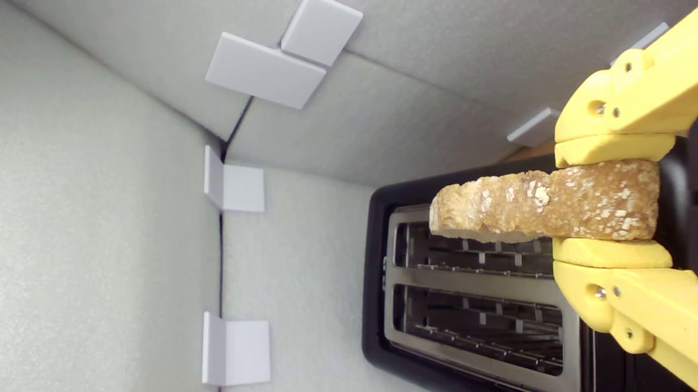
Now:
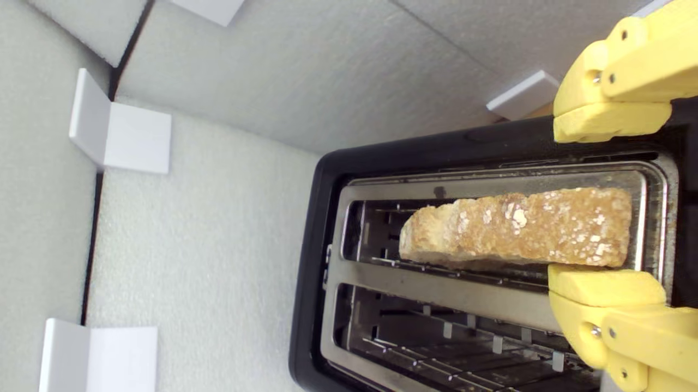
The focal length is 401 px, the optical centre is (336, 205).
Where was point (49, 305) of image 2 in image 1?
[204, 303]
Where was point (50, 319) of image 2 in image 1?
[206, 312]
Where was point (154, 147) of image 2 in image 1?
[254, 193]
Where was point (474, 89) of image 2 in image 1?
[492, 126]
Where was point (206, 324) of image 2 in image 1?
[299, 320]
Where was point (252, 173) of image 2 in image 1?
[323, 206]
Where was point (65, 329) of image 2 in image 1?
[214, 319]
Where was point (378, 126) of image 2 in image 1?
[419, 160]
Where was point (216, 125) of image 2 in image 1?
[294, 172]
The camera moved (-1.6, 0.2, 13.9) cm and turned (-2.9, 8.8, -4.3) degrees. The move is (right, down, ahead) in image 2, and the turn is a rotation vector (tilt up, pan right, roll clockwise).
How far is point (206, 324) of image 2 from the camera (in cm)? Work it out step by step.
Same point in image 1: (299, 320)
Lens distortion: small
Corrected for the turn = (299, 320) rotated by (2.9, -8.8, 4.3) degrees = (228, 296)
Shift in y = 296 − 324 = -28 px
Pixels from centre = 296 − 205 = 91 px
Depth = (focal length × move down − pixels from centre × move ahead) / shift = (401 × 0.2 − 91 × 13.9) / (-28) = (80.2 − 1264.9) / (-28) = -1184.7 / (-28) = 42.3 cm
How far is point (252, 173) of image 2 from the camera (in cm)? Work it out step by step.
Same point in image 1: (323, 206)
Lens distortion: small
Corrected for the turn = (323, 206) rotated by (2.9, -8.8, 4.3) degrees = (261, 182)
Shift in x = 261 − 252 = 9 px, too small to triangulate
Depth by eye ≈ 50.8 cm
